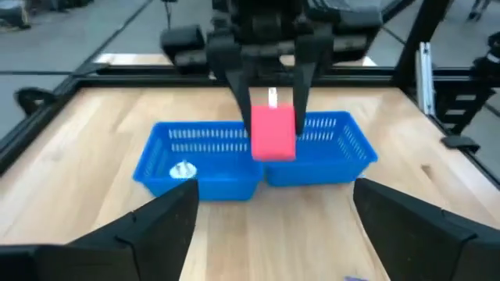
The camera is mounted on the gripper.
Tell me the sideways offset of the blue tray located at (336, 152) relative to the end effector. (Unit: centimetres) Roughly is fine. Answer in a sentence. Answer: The lateral move that lines the hand up with the blue tray located at (336, 152) is 13 centimetres right.
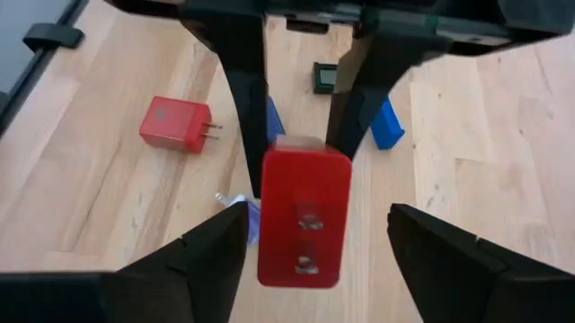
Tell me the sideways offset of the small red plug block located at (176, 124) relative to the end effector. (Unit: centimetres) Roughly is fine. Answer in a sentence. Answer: The lateral move that lines the hand up with the small red plug block located at (176, 124) is 12 centimetres left.
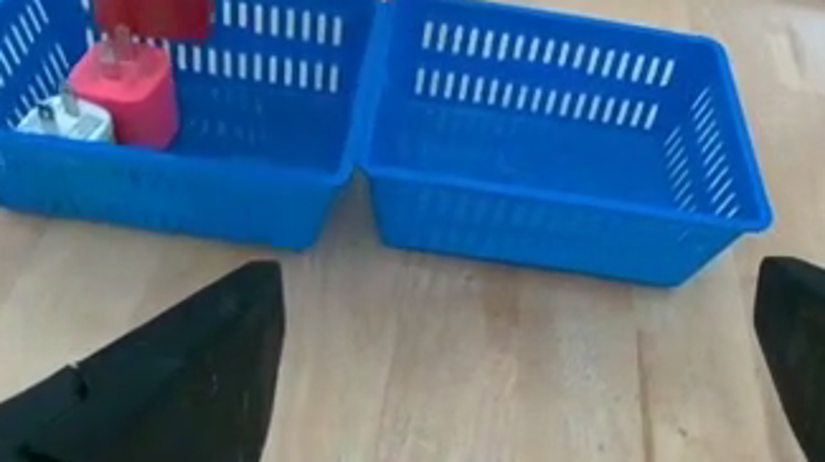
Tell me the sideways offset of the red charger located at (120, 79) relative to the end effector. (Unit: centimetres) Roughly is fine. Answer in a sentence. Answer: The lateral move that lines the hand up with the red charger located at (120, 79) is 13 centimetres left.
